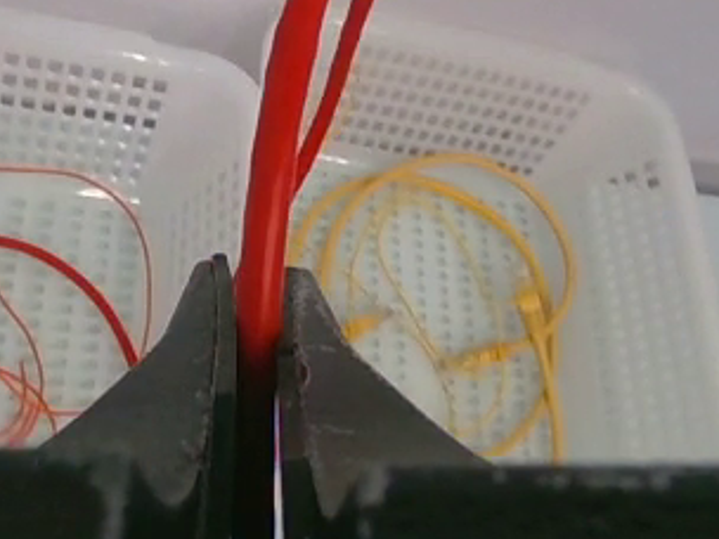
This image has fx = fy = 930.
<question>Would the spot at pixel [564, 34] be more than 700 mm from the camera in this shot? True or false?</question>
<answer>false</answer>
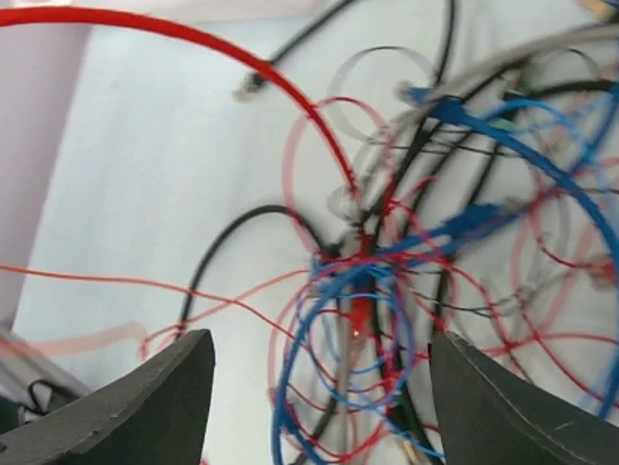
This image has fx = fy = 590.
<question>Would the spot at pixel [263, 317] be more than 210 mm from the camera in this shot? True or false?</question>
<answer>true</answer>
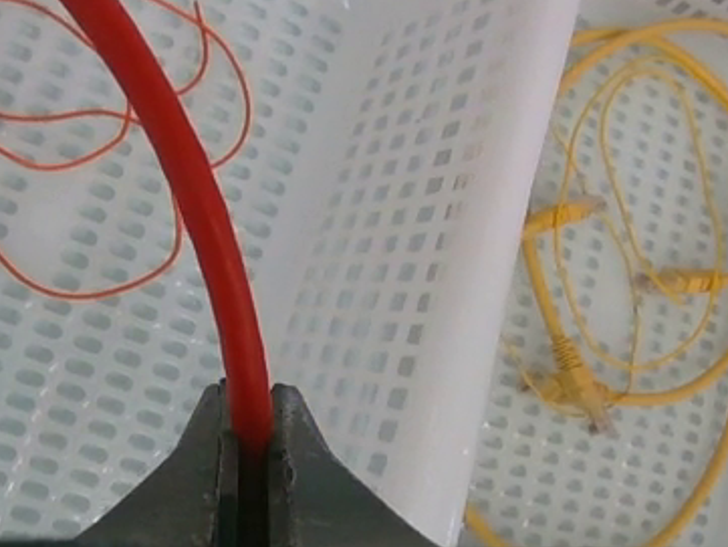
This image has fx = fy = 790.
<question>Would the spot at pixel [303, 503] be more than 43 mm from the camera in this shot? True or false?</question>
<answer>true</answer>
